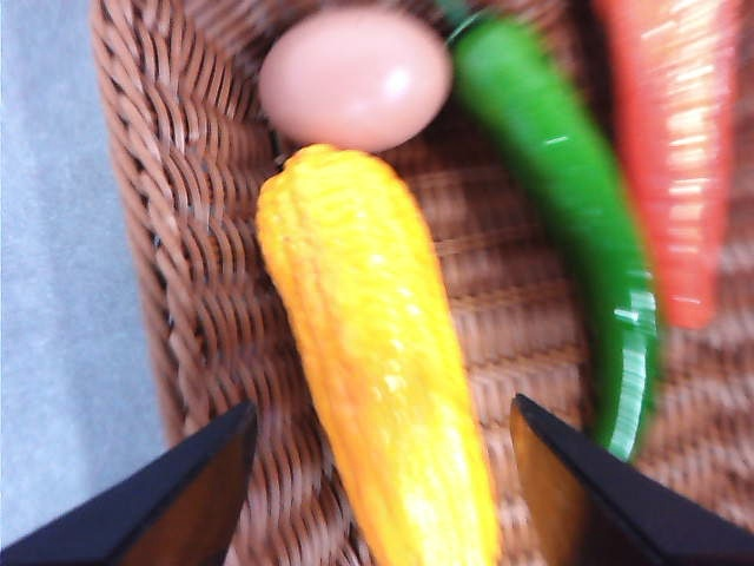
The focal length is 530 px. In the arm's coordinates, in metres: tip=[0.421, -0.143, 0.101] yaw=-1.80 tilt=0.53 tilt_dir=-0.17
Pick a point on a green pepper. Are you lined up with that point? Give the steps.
Green pepper: pixel (566, 201)
Where the gripper would land: (392, 407)
Offset right in the image: about 0.054 m
Offset up in the image: about 0.062 m
Image right, in the arm's axes = (cos(yaw), sin(yaw)) = (cos(-1.80), sin(-1.80)) = (-0.227, -0.974)
Image up, in the arm's axes = (-sin(yaw), cos(yaw)) = (0.974, -0.227)
Move = offset right * image right + offset up * image up = 0.054 * (-0.227, -0.974) + 0.062 * (0.974, -0.227) = (0.048, -0.067) m
New position = tip + move = (0.421, -0.143) + (0.048, -0.067) = (0.469, -0.210) m
Length of the move = sqrt(0.048^2 + (-0.067)^2) = 0.082 m
Lined up (within 0.02 m)? 0.082 >= 0.02, so no
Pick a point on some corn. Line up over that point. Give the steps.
Corn: pixel (377, 473)
Where the gripper would land: (392, 407)
Offset right in the image: about -0.004 m
Offset up in the image: about -0.017 m
Image right, in the arm's axes = (cos(yaw), sin(yaw)) = (cos(-1.80), sin(-1.80)) = (-0.227, -0.974)
Image up, in the arm's axes = (-sin(yaw), cos(yaw)) = (0.974, -0.227)
Move = offset right * image right + offset up * image up = -0.004 * (-0.227, -0.974) + (-0.017) * (0.974, -0.227) = (-0.016, 0.008) m
New position = tip + move = (0.421, -0.143) + (-0.016, 0.008) = (0.405, -0.135) m
Length of the move = sqrt((-0.016)^2 + 0.008^2) = 0.018 m
Lined up before the move (within 0.02 m)? 0.018 < 0.02, so yes
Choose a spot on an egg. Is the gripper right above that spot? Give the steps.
Egg: pixel (355, 77)
Where the gripper would land: (392, 407)
Offset right in the image: about -0.011 m
Offset up in the image: about 0.095 m
Image right, in the arm's axes = (cos(yaw), sin(yaw)) = (cos(-1.80), sin(-1.80)) = (-0.227, -0.974)
Image up, in the arm's axes = (-sin(yaw), cos(yaw)) = (0.974, -0.227)
Move = offset right * image right + offset up * image up = -0.011 * (-0.227, -0.974) + 0.095 * (0.974, -0.227) = (0.095, -0.011) m
New position = tip + move = (0.421, -0.143) + (0.095, -0.011) = (0.516, -0.154) m
Length of the move = sqrt(0.095^2 + (-0.011)^2) = 0.096 m
Lined up (within 0.02 m)? 0.096 >= 0.02, so no
